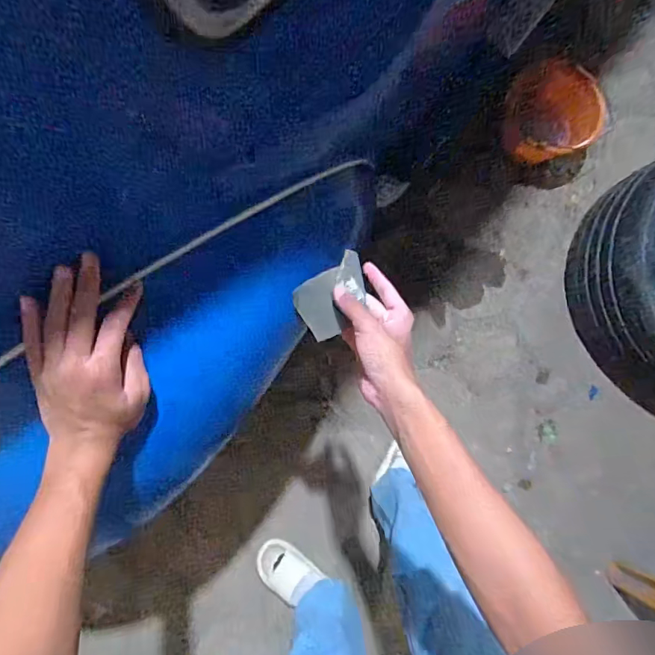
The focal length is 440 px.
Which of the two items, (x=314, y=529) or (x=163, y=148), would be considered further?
(x=314, y=529)

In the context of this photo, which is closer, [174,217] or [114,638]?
[174,217]

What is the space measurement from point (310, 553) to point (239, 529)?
0.197 metres

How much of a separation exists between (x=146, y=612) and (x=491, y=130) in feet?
5.094

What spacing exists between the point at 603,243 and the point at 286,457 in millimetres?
977

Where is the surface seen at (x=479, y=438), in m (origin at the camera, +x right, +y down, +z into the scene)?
(0.412, 0.302, 1.217)

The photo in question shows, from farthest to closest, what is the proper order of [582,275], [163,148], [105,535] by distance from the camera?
[582,275] → [105,535] → [163,148]

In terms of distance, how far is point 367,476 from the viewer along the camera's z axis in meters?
1.176

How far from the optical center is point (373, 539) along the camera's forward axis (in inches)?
45.39

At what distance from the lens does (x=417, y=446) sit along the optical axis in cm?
42.3

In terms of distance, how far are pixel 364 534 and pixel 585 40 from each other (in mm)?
1346

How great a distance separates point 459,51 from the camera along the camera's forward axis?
3.668ft

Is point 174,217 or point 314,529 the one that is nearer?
point 174,217

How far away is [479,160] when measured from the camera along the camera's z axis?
1.229 metres

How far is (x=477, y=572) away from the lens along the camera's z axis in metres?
0.378

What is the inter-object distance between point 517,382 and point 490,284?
0.284 m

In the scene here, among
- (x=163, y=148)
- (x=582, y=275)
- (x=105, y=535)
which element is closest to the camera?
(x=163, y=148)

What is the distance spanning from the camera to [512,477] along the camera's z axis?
1.211 metres

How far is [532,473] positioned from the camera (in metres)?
1.217

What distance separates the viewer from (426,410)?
425mm

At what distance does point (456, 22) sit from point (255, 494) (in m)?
1.274

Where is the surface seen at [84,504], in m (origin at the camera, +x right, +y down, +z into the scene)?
(-0.186, 0.135, 0.326)

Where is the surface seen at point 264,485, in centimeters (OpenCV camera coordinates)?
(-16.8, 42.2, 115.9)
